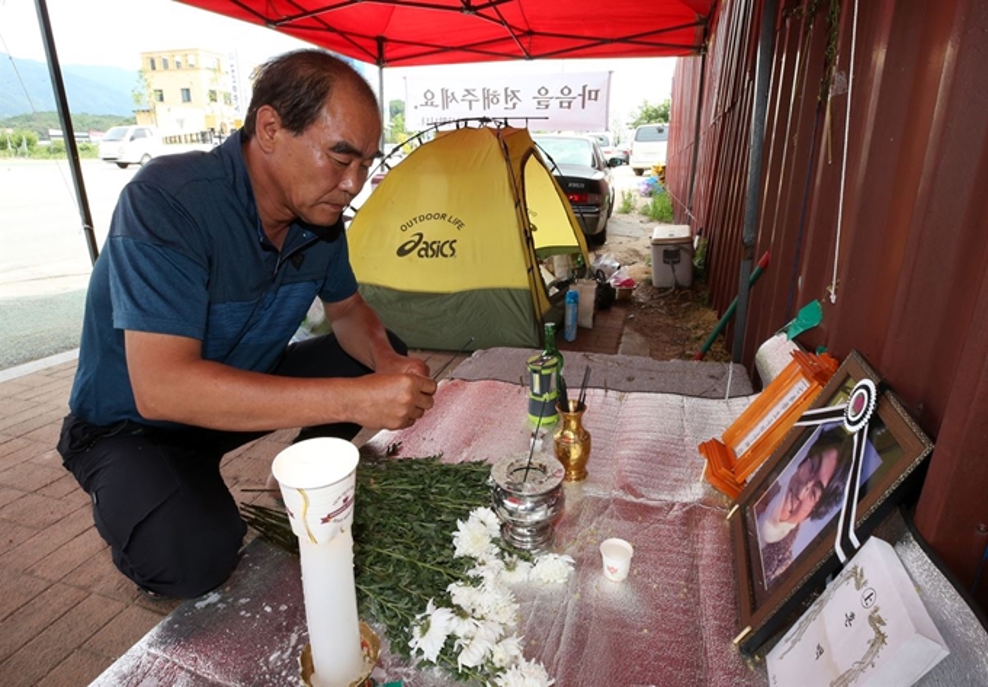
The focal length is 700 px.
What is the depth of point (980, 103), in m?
0.974
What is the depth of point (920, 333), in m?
1.065
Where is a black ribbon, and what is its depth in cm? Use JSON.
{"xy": [859, 439], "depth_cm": 100.5}
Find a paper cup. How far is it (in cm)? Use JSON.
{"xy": [318, 487], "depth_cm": 69.3}
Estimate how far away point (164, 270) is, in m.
1.193
